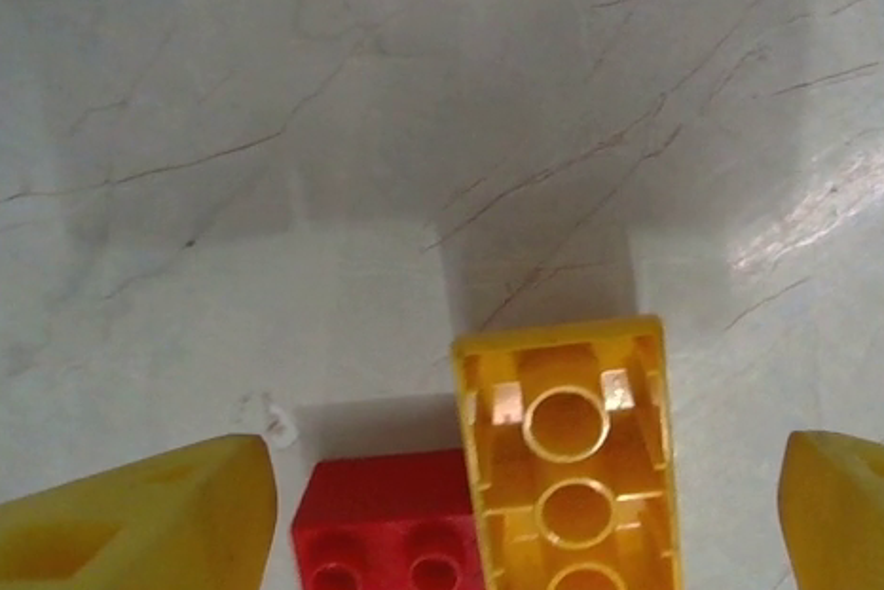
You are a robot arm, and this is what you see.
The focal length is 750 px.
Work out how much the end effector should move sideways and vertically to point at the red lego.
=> Left by 2.3 cm, down by 3.2 cm.
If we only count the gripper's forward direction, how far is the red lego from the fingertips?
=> About 1.9 cm.
